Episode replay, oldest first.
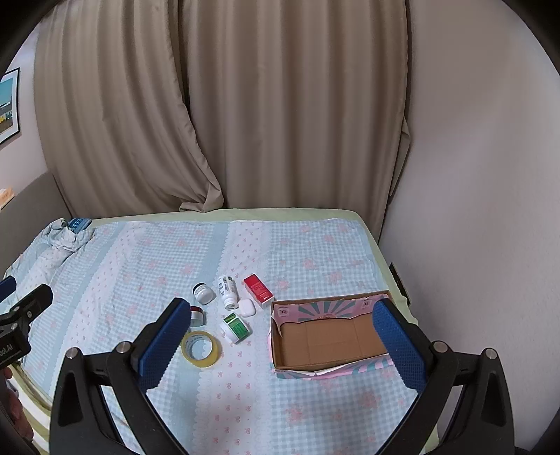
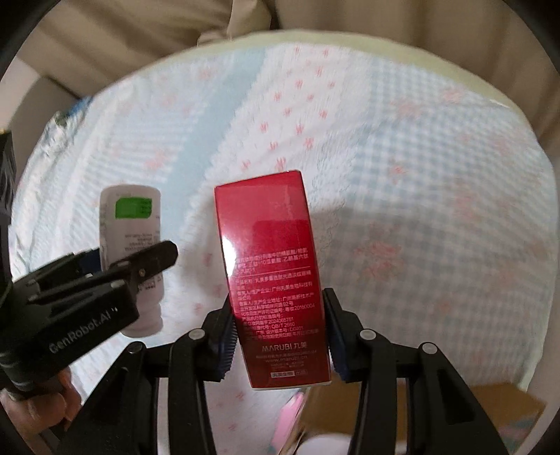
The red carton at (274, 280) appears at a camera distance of 8.6 centimetres.
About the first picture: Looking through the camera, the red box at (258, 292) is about 59.5 centimetres away.
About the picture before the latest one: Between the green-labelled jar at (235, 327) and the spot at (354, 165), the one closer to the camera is the green-labelled jar at (235, 327).
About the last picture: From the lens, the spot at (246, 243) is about 8.7 centimetres away.
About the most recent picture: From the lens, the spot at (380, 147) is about 20.7 centimetres away.
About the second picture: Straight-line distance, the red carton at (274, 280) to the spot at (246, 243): 1.9 centimetres.
